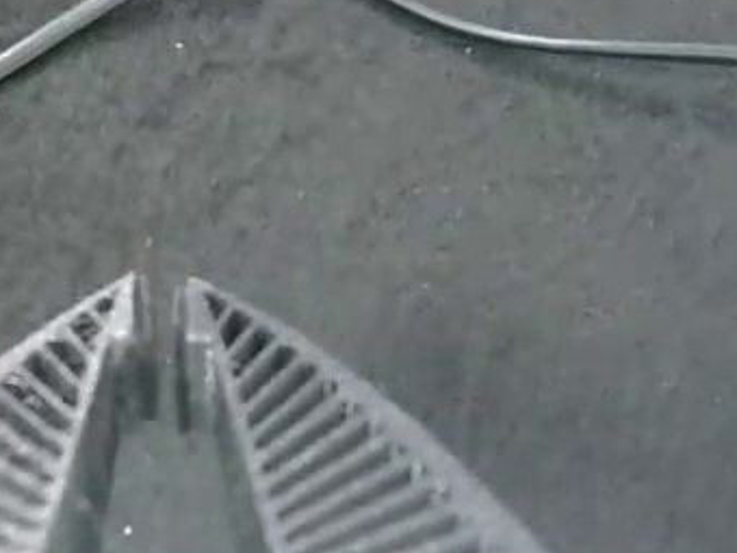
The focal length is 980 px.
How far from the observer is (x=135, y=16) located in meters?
0.193

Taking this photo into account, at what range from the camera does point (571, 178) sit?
197mm

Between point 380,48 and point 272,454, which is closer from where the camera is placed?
point 272,454

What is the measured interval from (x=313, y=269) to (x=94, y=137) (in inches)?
1.97

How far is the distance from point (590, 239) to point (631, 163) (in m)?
0.018

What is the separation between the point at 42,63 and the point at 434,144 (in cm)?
8.0

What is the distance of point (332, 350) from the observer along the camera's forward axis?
0.183 metres

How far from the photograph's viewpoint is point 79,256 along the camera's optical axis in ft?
0.593

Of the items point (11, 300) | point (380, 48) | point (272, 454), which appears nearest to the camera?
point (272, 454)

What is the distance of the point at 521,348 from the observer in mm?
188

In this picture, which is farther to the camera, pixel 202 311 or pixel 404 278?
pixel 404 278

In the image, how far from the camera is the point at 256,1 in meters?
0.197

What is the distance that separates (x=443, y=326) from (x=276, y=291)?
0.031 meters

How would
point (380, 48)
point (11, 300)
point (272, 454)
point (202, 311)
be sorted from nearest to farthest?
point (272, 454), point (202, 311), point (11, 300), point (380, 48)

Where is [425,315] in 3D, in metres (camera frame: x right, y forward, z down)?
(0.010, 0.187, 0.007)

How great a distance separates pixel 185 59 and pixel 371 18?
0.129ft

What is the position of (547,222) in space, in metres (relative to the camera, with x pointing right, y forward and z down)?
(0.034, 0.194, -0.011)

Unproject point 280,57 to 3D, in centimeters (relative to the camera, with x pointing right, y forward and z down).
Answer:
(-1.7, 19.5, -4.4)

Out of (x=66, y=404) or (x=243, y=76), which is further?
(x=243, y=76)

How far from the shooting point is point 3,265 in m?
0.178

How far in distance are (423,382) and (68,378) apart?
88mm

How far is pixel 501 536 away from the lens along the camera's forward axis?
0.093 meters

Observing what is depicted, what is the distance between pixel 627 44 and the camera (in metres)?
0.202
